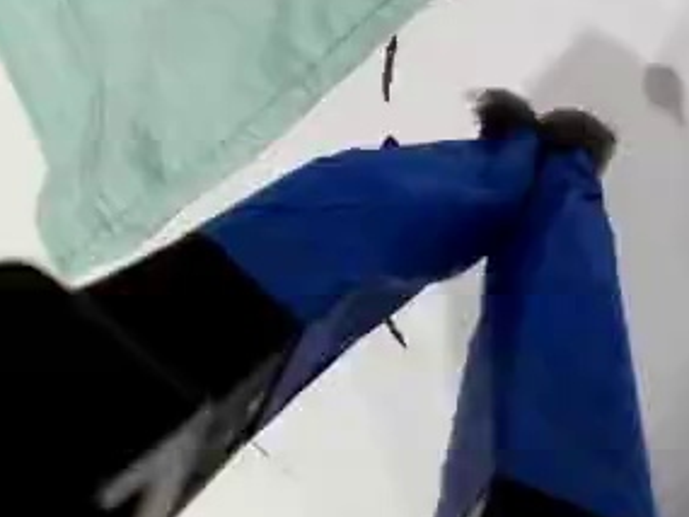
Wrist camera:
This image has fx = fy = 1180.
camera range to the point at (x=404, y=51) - 19.8 cm.
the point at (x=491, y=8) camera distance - 18.6 cm.
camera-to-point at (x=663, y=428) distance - 17.8 cm.
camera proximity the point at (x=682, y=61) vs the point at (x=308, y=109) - The point at (x=682, y=61).
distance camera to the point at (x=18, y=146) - 27.1 cm.
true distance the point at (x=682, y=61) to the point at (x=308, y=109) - 7.3 cm.
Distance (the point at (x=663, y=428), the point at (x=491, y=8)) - 7.1 cm.
